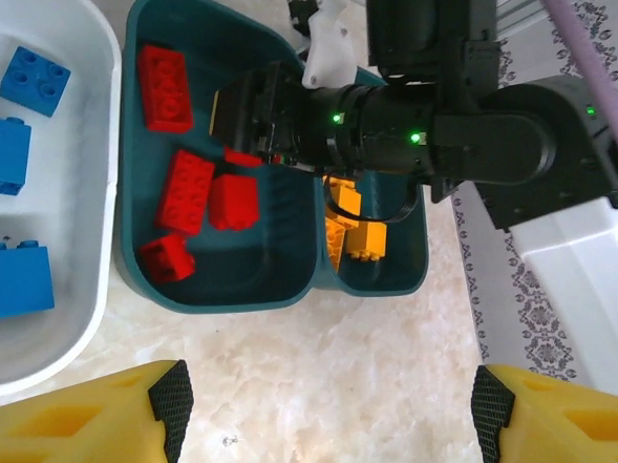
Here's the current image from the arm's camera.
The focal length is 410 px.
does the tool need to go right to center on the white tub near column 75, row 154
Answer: no
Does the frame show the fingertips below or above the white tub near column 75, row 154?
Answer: below
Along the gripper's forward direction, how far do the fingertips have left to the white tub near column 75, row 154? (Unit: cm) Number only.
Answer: 21.5
